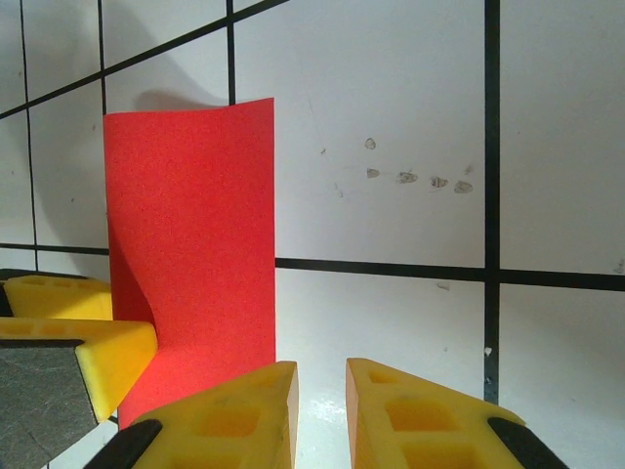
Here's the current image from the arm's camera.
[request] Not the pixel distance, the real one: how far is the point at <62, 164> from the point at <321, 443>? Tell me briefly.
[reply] It comes to 230 millimeters.
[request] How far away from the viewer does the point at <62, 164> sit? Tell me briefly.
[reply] I'd say 245 millimeters.
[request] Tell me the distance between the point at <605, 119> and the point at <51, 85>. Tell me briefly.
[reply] Best guess: 294 millimeters.
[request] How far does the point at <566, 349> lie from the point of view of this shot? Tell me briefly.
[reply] The point at <566, 349> sits about 100 millimeters away.
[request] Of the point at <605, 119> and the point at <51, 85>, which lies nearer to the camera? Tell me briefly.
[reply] The point at <605, 119>, I think.
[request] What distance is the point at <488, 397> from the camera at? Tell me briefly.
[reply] Roughly 112 millimeters from the viewpoint.
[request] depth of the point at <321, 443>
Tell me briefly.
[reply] The camera is 145 millimeters from the point at <321, 443>.
